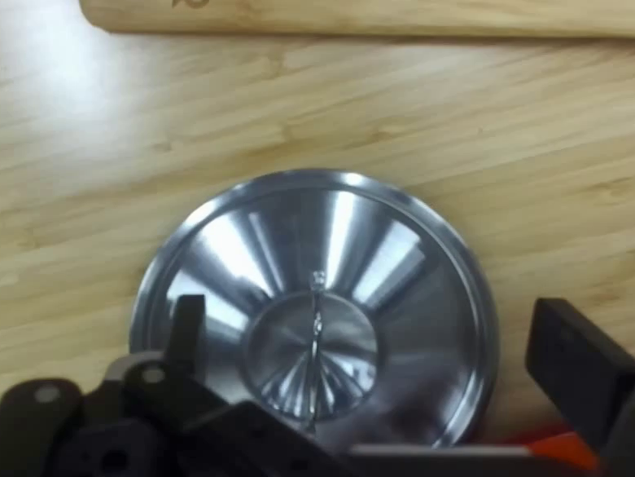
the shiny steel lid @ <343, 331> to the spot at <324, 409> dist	29 mm
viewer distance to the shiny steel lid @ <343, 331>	204 mm
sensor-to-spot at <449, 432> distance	214 mm
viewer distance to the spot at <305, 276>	199 mm
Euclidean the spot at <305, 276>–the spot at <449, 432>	76 mm
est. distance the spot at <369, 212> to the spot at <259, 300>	47 mm
